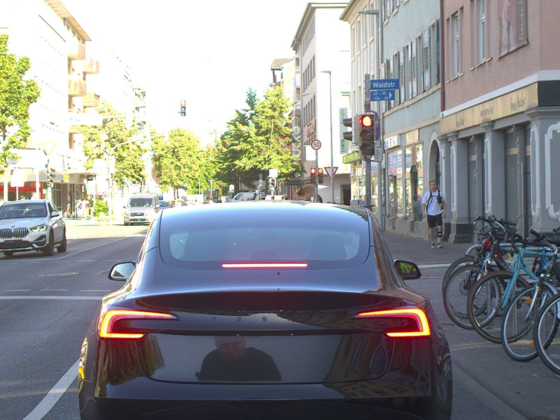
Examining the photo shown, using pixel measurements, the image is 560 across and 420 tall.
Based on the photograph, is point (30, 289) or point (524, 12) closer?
point (30, 289)

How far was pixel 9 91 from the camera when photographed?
145 feet

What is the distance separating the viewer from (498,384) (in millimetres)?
10164

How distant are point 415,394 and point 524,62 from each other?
2518cm

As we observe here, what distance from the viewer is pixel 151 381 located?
5.79 metres

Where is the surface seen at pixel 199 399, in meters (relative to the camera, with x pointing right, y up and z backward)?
(-0.35, -0.82, -5.64)

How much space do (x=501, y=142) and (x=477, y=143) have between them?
15.8 ft

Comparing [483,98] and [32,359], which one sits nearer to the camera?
[32,359]

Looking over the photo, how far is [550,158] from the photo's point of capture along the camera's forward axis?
2743cm

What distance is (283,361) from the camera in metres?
5.75

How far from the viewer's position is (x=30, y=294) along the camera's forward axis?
19564mm

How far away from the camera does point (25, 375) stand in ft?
35.3

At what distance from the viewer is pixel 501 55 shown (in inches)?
1295

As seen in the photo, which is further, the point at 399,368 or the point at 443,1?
the point at 443,1

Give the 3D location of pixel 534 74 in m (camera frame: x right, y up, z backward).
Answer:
(5.74, 3.03, -29.10)

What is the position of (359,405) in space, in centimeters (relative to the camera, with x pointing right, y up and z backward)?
(35, -86, -570)

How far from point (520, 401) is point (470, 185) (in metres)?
28.4

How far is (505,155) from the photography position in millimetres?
32387

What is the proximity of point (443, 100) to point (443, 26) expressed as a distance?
7.91 feet

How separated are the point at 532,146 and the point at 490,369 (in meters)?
20.0

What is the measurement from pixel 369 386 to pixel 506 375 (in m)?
5.03

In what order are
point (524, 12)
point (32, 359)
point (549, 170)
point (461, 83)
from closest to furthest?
1. point (32, 359)
2. point (549, 170)
3. point (524, 12)
4. point (461, 83)

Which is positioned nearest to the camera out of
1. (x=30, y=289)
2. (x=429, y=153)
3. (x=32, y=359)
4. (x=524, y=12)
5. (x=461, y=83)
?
(x=32, y=359)
